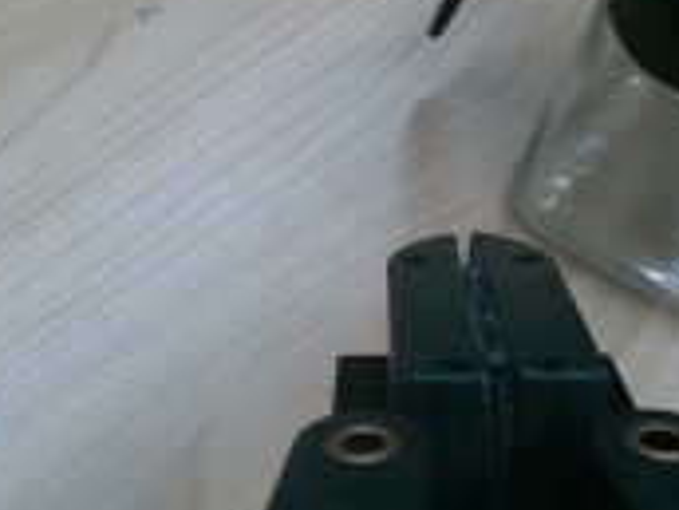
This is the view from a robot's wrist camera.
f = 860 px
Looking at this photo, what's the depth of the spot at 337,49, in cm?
Roughly 23.0 cm
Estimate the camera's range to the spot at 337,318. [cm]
Roughly 19.6 cm
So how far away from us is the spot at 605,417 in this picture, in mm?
Roughly 81 mm
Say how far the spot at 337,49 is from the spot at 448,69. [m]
Roughly 0.030 m
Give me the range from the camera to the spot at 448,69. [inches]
Roughly 9.1 in
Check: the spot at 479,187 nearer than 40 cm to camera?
Yes
